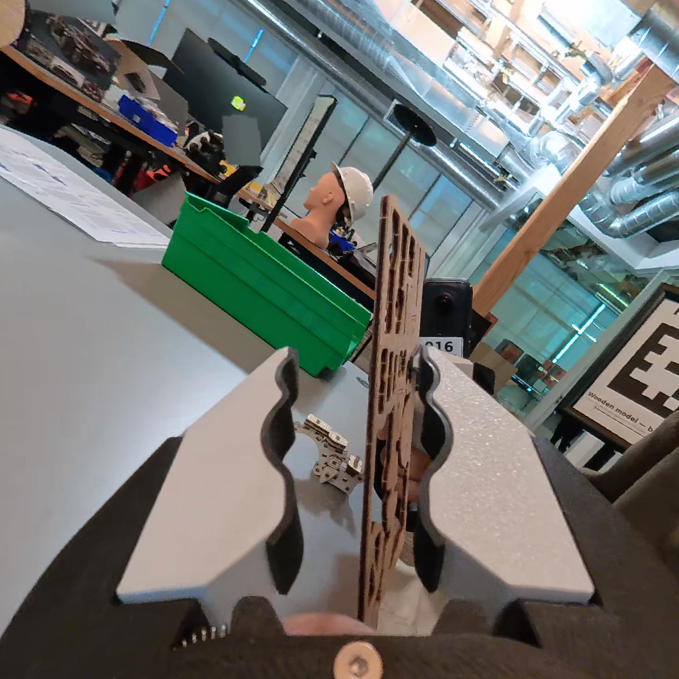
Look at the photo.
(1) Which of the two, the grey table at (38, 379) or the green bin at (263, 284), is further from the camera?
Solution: The green bin.
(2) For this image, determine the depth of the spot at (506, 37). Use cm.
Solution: 407.7 cm.
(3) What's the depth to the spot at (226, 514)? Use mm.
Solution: 72 mm.
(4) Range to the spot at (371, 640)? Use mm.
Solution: 48 mm.
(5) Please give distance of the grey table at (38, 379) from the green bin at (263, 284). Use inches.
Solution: 13.2 in.
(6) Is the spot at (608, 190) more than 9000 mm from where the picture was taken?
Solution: No.
